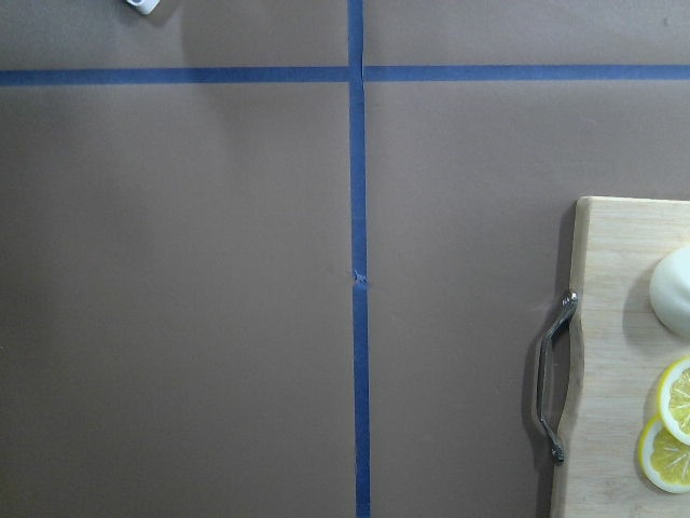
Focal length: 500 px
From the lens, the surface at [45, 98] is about 0.317 m away.
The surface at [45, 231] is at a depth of 0.322 m.
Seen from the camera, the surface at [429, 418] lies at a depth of 0.341 m.
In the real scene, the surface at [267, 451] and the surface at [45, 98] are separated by 0.270 m, point to point.
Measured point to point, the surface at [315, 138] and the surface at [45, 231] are 0.184 m apart.
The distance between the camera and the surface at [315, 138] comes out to 0.325 m.
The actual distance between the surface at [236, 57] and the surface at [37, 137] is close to 0.137 m.
